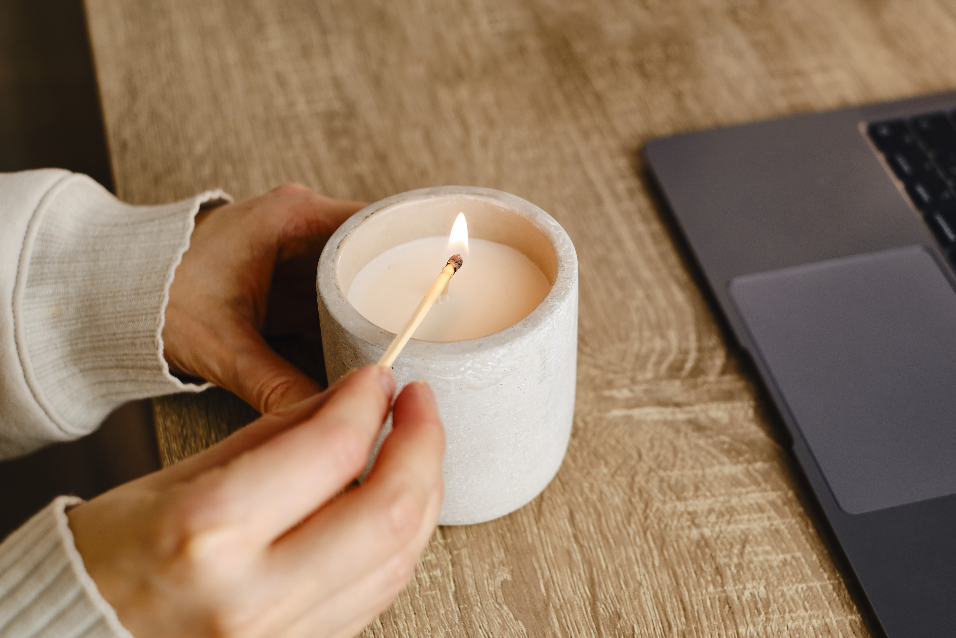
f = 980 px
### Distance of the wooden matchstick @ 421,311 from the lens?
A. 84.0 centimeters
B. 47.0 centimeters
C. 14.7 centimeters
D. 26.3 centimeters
D

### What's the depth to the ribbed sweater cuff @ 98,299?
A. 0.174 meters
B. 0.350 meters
B

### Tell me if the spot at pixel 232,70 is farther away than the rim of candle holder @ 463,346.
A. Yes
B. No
A

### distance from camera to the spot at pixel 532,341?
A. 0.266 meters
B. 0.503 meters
A

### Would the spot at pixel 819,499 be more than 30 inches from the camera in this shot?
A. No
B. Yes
A

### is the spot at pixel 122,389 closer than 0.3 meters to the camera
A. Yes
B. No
B

